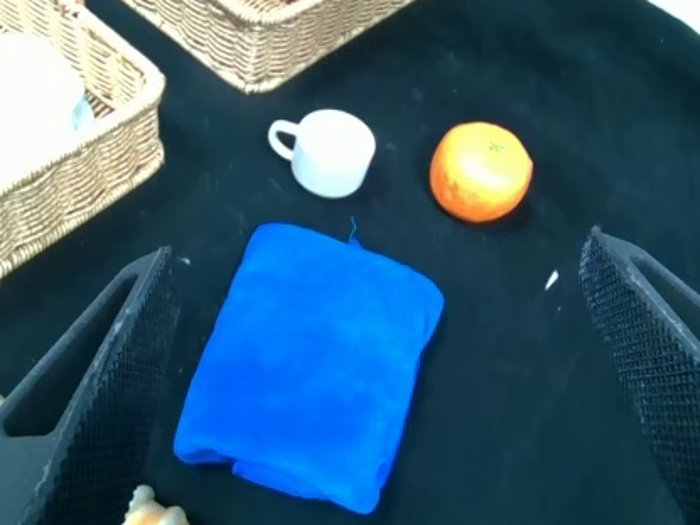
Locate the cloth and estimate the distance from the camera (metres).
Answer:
[311,355], 0.295 metres

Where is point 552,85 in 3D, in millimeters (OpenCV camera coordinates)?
(202, -177, 554)

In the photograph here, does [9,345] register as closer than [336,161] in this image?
Yes

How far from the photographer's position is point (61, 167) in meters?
0.296

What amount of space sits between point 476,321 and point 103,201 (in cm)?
25.8

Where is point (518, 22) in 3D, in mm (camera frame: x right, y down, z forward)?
(183, -260, 602)

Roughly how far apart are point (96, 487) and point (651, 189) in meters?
0.534

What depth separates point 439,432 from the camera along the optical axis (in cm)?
32.2

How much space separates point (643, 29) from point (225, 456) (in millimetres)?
681

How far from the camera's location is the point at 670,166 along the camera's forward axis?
20.73 inches

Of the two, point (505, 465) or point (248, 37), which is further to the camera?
point (248, 37)

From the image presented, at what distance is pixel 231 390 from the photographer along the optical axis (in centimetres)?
27.3

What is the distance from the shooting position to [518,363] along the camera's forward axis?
362 mm

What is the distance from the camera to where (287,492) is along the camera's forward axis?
0.261 m

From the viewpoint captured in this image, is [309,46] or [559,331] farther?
[309,46]

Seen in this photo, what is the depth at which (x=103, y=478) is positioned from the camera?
80 millimetres

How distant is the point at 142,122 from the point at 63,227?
0.080 meters

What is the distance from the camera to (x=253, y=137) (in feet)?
1.367
